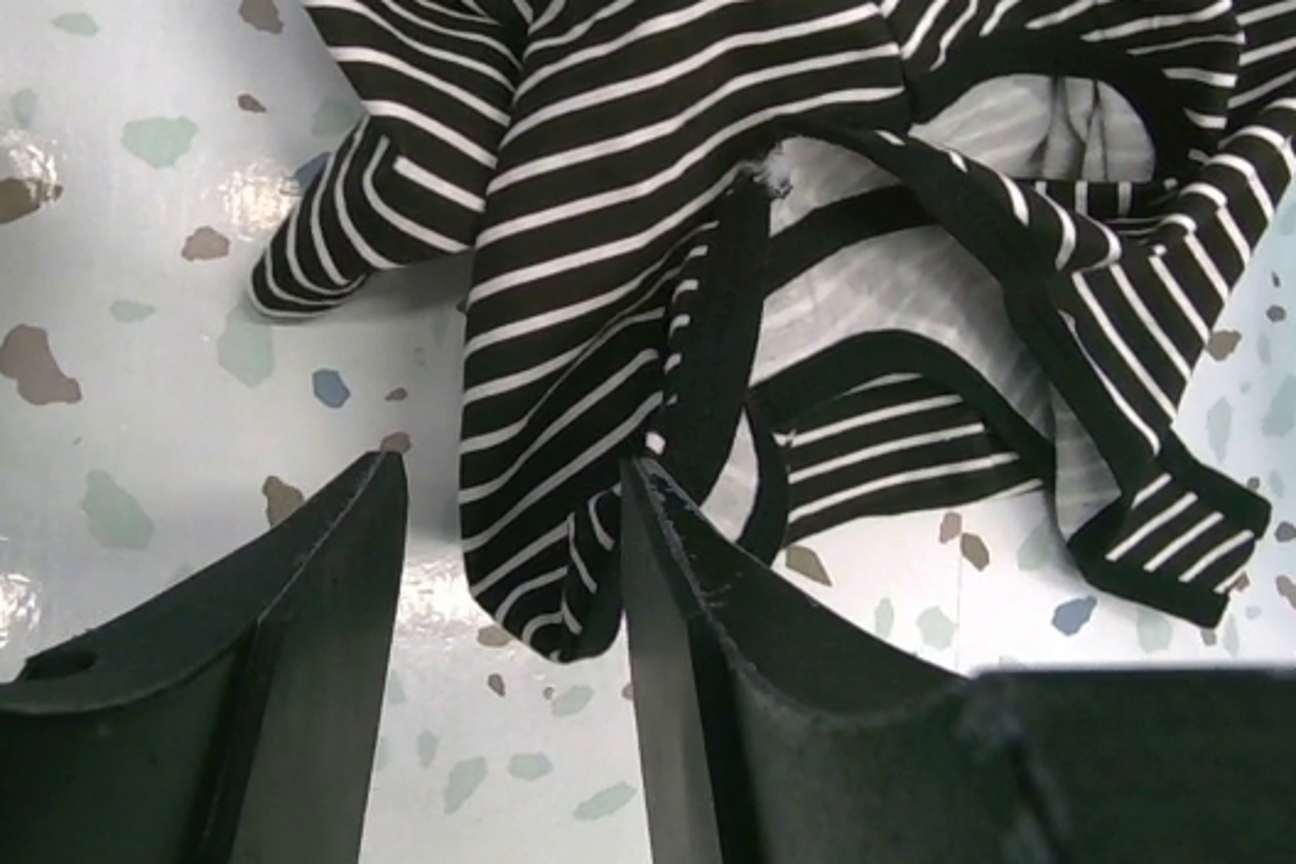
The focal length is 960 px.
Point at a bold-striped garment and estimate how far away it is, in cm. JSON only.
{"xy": [855, 82], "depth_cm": 19.7}
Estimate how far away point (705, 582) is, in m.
0.095
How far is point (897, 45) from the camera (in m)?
0.200
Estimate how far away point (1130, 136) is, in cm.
23.5
